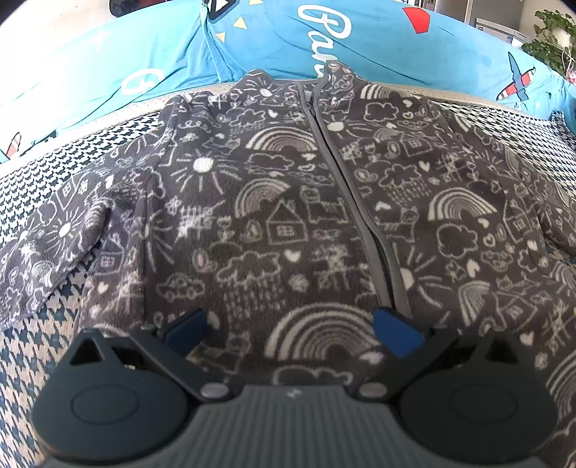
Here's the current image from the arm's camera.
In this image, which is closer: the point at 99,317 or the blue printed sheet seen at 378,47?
the point at 99,317
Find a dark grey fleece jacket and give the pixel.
288,223
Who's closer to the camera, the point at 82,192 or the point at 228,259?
the point at 228,259
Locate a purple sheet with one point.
purple sheet not visible
